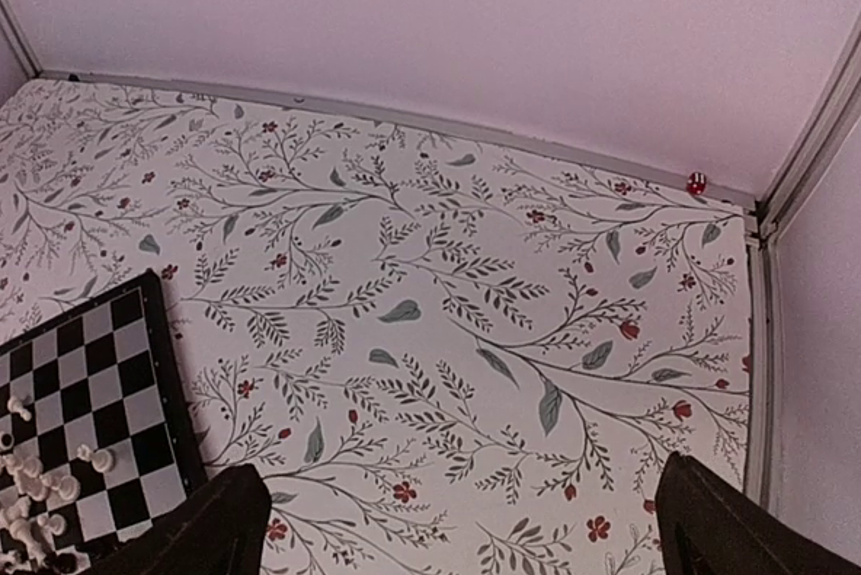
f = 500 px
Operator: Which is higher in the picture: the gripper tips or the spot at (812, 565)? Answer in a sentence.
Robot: In the picture, the gripper tips appear higher than the spot at (812, 565).
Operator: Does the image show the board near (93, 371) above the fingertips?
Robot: Yes.
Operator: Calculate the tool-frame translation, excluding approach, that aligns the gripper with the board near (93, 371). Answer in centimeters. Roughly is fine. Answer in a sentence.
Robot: Aligning the claw with the board near (93, 371) in the gripper's frame takes 29cm to the left and 14cm down.
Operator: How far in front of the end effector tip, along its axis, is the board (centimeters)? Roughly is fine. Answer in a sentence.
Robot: I'd say 18cm.
